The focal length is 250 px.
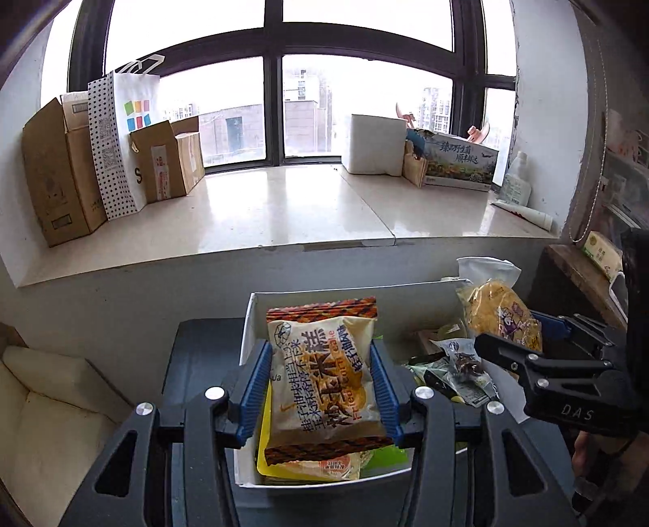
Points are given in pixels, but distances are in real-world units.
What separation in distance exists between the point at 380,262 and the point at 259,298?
204mm

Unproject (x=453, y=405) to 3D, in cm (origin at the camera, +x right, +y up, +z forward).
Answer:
(4.5, -4.3, 6.9)

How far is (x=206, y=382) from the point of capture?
30.8 centimetres

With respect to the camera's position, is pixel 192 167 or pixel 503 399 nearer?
pixel 503 399

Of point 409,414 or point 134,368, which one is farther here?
point 134,368

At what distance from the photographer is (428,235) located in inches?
15.05

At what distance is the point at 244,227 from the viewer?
0.396m

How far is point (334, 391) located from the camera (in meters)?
0.099

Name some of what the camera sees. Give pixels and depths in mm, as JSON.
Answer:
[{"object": "corn cake packet", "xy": [324, 377], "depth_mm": 103}, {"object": "white box", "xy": [246, 324], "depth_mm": 242}, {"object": "yellow snack bag", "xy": [324, 467], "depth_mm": 162}]

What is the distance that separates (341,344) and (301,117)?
0.845 metres

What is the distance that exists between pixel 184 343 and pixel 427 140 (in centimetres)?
73.0

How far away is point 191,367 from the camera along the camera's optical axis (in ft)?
1.070

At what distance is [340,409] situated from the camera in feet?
0.311

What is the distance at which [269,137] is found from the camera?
715 millimetres

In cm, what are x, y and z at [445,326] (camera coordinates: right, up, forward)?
(17.8, -6.5, 31.9)

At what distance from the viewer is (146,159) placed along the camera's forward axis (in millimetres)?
471

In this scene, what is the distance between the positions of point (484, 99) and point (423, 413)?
109.5 centimetres
